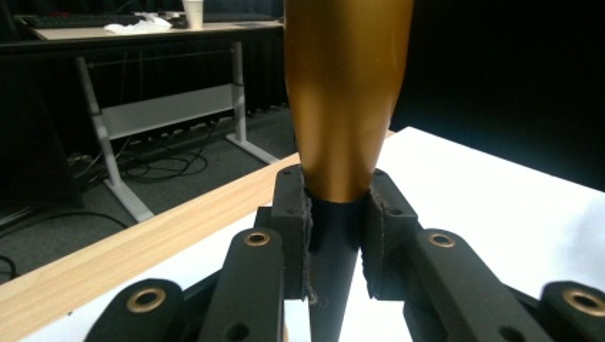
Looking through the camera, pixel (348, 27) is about 5.7 centimeters away.
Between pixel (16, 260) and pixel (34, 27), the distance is 86.6 centimeters.
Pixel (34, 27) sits 92.4 centimeters from the camera.
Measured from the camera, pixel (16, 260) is 117.8 centimeters away.
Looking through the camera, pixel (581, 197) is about 44.0 centimeters away.
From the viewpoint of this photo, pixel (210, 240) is 34.1 centimeters away.
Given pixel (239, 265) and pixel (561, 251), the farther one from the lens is pixel (561, 251).
